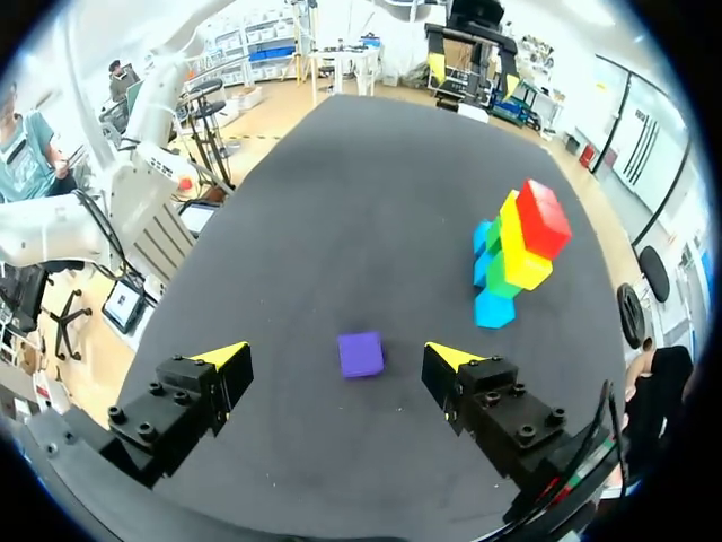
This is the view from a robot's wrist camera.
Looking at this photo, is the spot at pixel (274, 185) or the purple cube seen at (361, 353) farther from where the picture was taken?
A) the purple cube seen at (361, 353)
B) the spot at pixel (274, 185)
B
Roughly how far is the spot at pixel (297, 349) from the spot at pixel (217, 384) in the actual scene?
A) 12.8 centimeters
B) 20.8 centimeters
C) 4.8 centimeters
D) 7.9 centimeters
A
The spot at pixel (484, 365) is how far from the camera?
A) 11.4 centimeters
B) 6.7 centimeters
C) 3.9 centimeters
B
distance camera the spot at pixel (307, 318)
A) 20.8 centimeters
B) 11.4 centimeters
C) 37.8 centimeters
A
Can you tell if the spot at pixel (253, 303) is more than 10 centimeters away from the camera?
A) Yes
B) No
A
